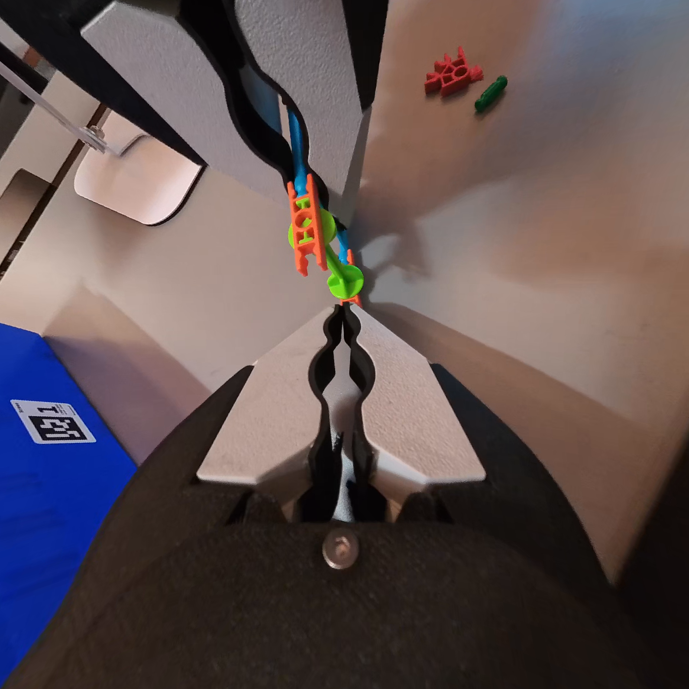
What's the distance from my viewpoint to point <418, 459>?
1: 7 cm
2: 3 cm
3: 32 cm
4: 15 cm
1: 7 cm
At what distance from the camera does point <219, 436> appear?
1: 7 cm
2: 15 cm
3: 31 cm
1: 7 cm
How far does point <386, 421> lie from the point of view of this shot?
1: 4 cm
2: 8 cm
2: 8 cm
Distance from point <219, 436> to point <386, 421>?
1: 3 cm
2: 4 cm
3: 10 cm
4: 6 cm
2: 4 cm
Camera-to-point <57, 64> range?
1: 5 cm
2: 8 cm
2: 8 cm
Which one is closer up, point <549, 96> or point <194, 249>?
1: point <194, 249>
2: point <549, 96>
2: point <549, 96>
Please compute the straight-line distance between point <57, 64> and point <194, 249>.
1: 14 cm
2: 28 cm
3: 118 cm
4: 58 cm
1: 14 cm
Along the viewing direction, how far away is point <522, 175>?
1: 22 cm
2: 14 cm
2: 14 cm
